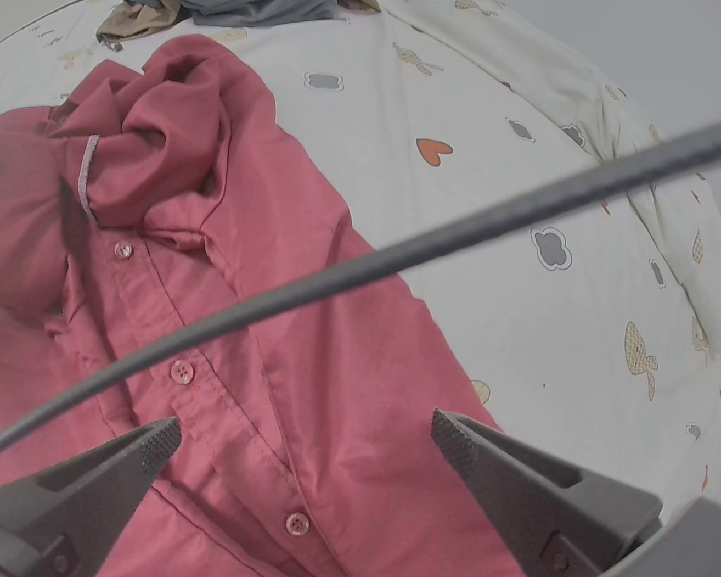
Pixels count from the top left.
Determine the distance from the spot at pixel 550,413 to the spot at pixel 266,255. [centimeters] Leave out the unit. 21.5
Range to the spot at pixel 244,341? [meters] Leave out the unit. 0.135
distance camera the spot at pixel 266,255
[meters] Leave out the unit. 0.136
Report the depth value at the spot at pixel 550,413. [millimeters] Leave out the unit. 179
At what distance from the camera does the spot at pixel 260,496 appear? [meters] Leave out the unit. 0.109
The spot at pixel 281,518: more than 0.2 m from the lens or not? No.
